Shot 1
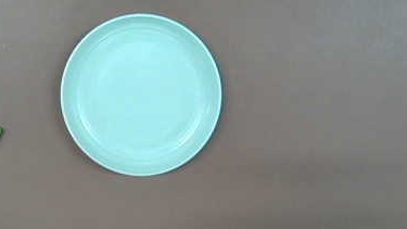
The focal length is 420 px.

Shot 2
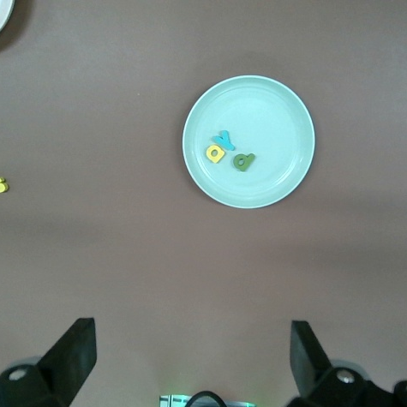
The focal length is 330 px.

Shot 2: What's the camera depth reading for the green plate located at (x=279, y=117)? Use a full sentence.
From where the picture was taken, the green plate located at (x=279, y=117) is about 0.503 m away.

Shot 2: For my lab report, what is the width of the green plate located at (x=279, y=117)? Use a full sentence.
The width of the green plate located at (x=279, y=117) is 0.199 m.

